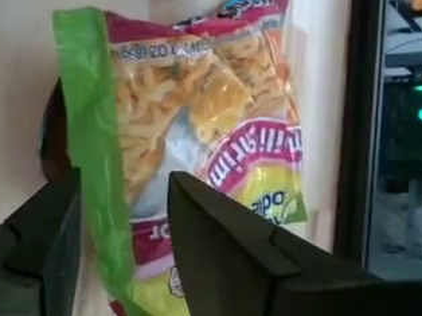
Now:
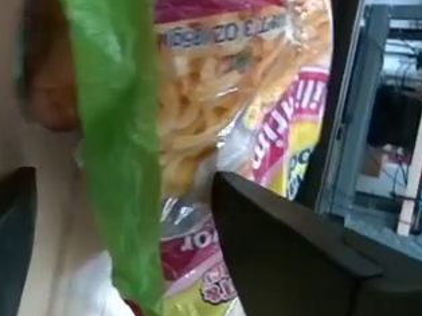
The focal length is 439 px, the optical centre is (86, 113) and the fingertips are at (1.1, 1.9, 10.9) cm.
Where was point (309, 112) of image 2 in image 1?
[275, 156]
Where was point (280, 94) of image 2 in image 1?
[236, 129]
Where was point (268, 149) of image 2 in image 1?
[228, 172]
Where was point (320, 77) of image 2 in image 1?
[285, 129]
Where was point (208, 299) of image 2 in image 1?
[175, 292]
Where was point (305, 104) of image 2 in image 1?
[270, 149]
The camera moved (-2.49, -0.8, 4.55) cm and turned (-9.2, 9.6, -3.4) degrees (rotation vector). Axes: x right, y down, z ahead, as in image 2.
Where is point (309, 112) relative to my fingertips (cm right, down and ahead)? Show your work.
In image 1: (275, 156)
Lens distortion: small
Corrected for the turn = (275, 156) rotated by (9.2, -9.6, 3.4) degrees = (192, 93)
Disparity in x = 192 - 309 = -117 px
Pixels from centre = 192 - 86 = 106 px
Depth = (focal length * move right - pixels from centre * move ahead) / disparity = (439 * (-2.49) - 106 * 4.55) / (-117) = (-1093.11 - 482.3) / (-117) = -1575.41 / (-117) = 13.5 cm
Right of the camera = (x - centre x) * depth / focal length = (309 - 86) * 13.5 / 439 = 6.9 cm
Down from the camera = (y - centre y) * depth / focal length = (112 - 113) * 13.5 / 439 = 0.0 cm
Offset = (right, down, depth) - fingertips = (6.9, 0.0, 13.5) - (1.1, 1.9, 10.9) = (5.8, -1.9, 2.6) cm
Between the fingers? no
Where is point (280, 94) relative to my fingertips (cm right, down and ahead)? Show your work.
In image 1: (236, 129)
Lens distortion: small
Corrected for the turn = (236, 129) rotated by (9.2, -9.6, 3.4) degrees = (159, 65)
Disparity in x = 159 - 280 = -121 px
Pixels from centre = 159 - 86 = 73 px
Depth = (focal length * move right - pixels from centre * move ahead) / disparity = (439 * (-2.49) - 73 * 4.55) / (-121) = (-1093.11 - 332.15) / (-121) = -1425.26 / (-121) = 11.8 cm
Right of the camera = (x - centre x) * depth / focal length = (280 - 86) * 11.8 / 439 = 5.2 cm
Down from the camera = (y - centre y) * depth / focal length = (94 - 113) * 11.8 / 439 = -0.5 cm
Offset = (right, down, depth) - fingertips = (5.2, -0.5, 11.8) - (1.1, 1.9, 10.9) = (4.1, -2.4, 0.9) cm
Between the fingers? no
